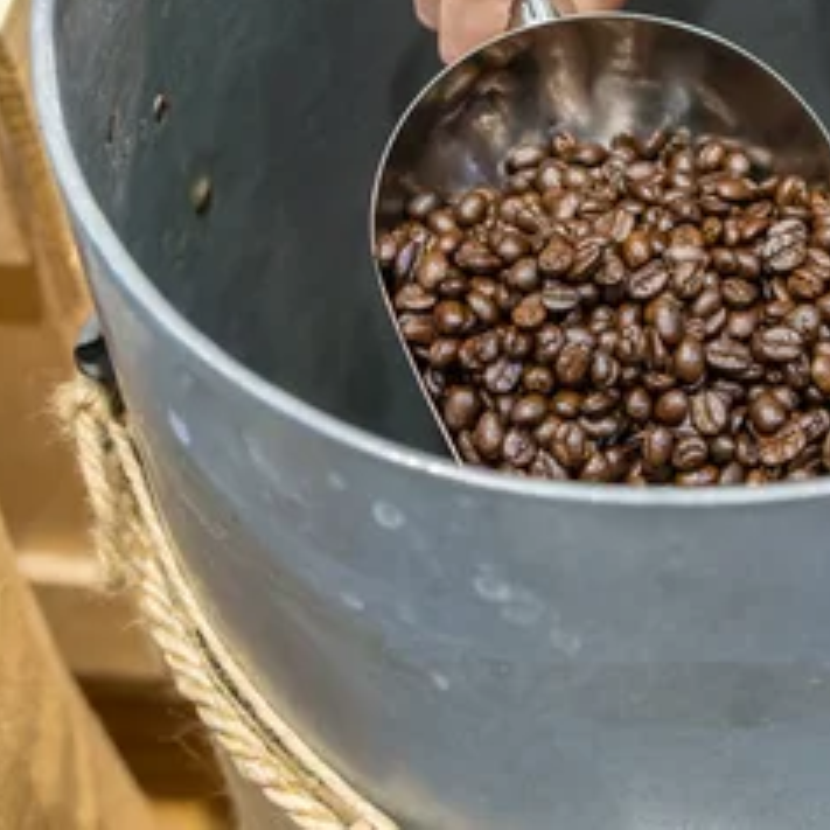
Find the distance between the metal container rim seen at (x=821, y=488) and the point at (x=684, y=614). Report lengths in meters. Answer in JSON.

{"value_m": 0.054}

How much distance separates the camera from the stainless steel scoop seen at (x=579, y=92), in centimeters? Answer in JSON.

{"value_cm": 118.5}

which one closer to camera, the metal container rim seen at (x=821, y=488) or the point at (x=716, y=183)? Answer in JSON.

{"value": "metal container rim seen at (x=821, y=488)"}

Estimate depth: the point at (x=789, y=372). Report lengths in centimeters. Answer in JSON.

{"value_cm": 112.5}

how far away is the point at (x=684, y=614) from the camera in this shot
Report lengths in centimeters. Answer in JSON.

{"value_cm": 92.2}

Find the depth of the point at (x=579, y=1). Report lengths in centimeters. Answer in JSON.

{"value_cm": 114.0}

